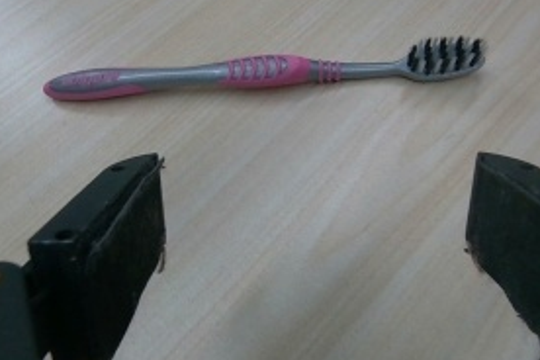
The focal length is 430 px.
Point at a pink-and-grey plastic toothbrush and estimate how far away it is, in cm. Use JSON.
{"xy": [447, 57], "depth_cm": 16.7}
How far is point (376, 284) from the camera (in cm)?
13.6
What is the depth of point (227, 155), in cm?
16.7
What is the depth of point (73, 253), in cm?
6.3
